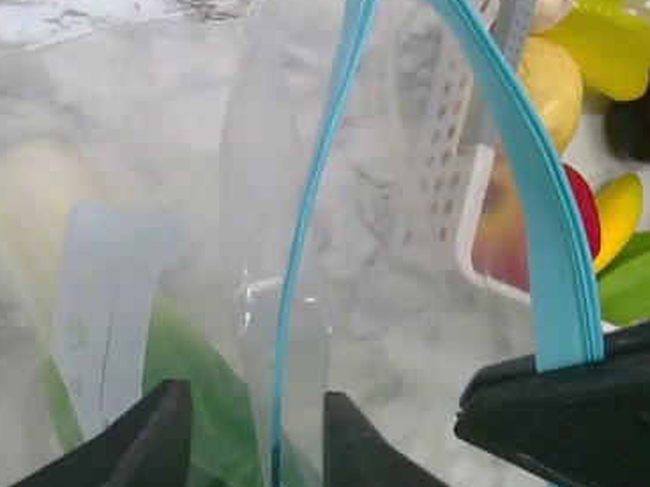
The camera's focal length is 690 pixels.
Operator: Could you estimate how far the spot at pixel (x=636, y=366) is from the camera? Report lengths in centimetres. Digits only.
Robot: 13.7
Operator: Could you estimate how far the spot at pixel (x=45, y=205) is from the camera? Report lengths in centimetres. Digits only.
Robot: 32.2
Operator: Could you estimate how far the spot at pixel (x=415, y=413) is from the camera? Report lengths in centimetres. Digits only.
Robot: 42.3
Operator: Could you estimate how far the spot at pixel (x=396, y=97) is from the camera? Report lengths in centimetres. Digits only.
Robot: 41.9
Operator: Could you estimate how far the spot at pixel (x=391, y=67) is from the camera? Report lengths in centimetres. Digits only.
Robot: 41.8
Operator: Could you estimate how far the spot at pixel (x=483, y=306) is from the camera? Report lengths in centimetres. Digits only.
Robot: 44.9
